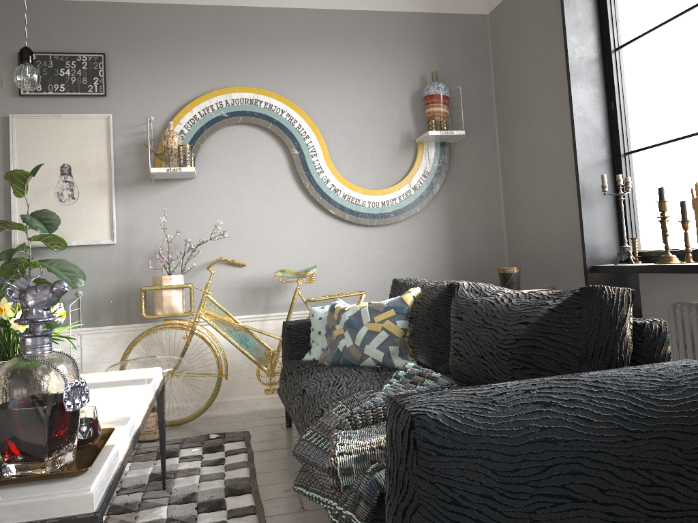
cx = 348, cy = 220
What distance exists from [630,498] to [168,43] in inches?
140

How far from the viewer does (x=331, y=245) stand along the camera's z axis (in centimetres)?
399

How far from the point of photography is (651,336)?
1.66 metres

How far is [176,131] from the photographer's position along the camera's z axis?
3795 mm

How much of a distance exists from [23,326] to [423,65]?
10.7 feet

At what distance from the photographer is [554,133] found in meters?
3.60

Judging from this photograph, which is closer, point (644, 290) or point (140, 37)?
point (644, 290)

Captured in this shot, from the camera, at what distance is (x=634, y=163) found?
343cm

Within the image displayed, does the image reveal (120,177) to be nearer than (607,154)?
No

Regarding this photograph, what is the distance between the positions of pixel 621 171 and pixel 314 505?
7.74 feet

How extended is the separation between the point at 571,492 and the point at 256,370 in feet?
8.63

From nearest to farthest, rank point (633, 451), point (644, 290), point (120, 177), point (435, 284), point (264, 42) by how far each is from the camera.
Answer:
1. point (633, 451)
2. point (435, 284)
3. point (644, 290)
4. point (120, 177)
5. point (264, 42)

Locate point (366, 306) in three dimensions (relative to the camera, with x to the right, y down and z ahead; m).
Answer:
(0.08, 0.41, 2.86)

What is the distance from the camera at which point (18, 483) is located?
3.79 feet

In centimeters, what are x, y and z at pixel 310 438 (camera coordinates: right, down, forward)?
(-12, 69, 190)

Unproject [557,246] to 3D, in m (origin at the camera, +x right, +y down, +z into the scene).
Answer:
(1.25, 0.16, 3.62)

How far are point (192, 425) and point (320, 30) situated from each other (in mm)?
2652

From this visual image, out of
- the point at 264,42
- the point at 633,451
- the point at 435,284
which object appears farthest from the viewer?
the point at 264,42

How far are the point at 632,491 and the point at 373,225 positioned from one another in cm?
282

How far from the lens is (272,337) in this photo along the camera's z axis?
3.64m

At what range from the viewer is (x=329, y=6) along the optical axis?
4.12 metres

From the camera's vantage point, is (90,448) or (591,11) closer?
(90,448)

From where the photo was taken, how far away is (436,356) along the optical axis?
100 inches
